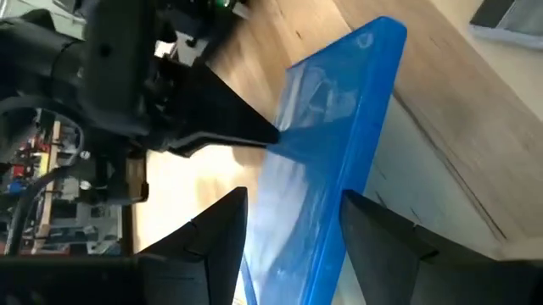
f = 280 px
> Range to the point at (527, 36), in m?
0.120 meters
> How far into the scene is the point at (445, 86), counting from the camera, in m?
0.144 meters
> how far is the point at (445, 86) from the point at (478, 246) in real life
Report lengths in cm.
8.1 centimeters
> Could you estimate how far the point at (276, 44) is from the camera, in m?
0.263 meters
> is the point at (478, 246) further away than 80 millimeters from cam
yes
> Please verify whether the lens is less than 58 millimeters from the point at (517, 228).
no
